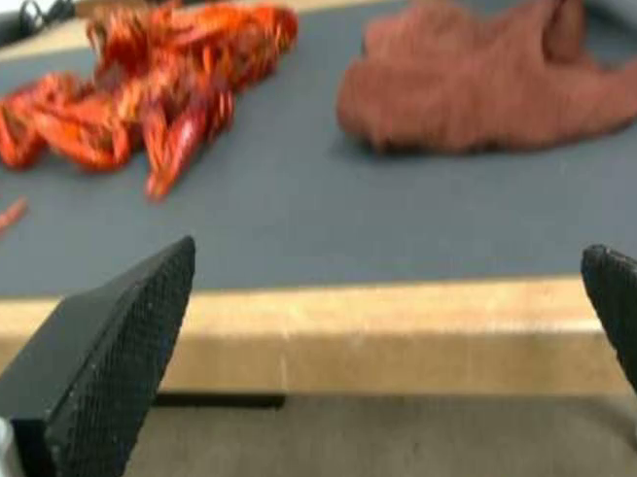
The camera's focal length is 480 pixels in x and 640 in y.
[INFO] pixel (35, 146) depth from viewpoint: 34.1 cm.
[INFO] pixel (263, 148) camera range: 29.7 cm.
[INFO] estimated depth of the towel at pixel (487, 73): 24.9 cm.
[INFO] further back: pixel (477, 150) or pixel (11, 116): Pixel (11, 116).
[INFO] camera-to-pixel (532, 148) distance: 23.5 cm.
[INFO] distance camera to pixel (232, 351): 18.2 cm.
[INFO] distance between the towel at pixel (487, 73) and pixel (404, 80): 4.8 cm.
